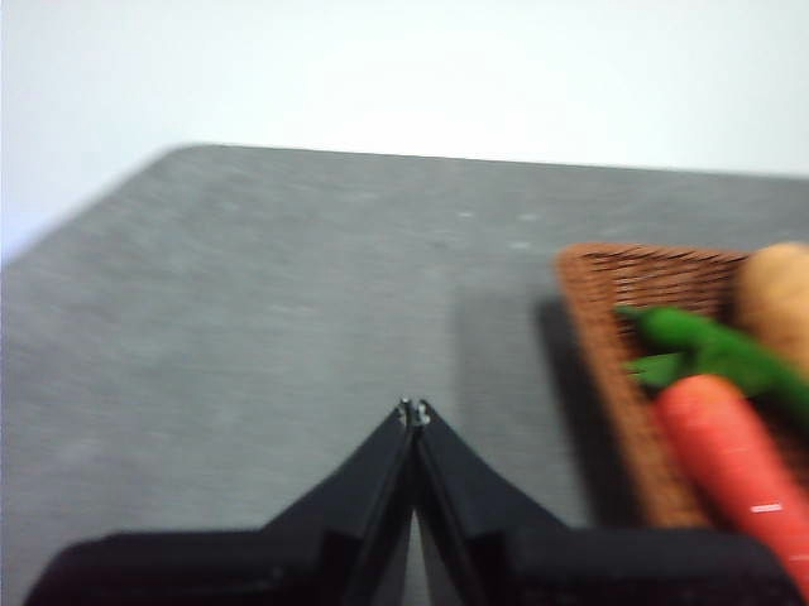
If this image were split down the middle into two tiles, which tile would lack the carrot, left or right? left
Rotate the picture 90 degrees clockwise: which edge, top or bottom, is the green pepper located at (709, 347) now closer to? bottom
With the camera's leftward direction counted as positive, is the sideways correction the gripper needs to line up with the green pepper located at (709, 347) negative or positive? negative
